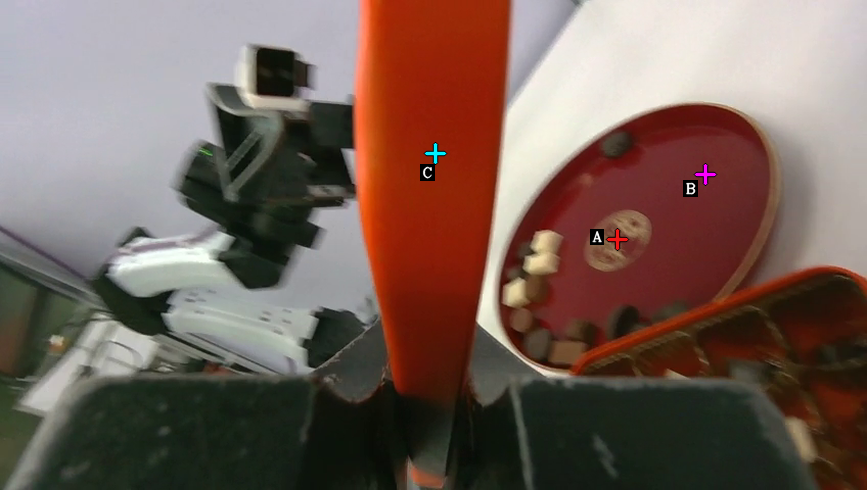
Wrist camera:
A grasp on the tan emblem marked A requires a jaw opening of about 72 millimetres.
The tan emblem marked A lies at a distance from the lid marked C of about 438 millimetres.
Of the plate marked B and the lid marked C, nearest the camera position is the lid.
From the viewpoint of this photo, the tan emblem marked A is 446 millimetres away.
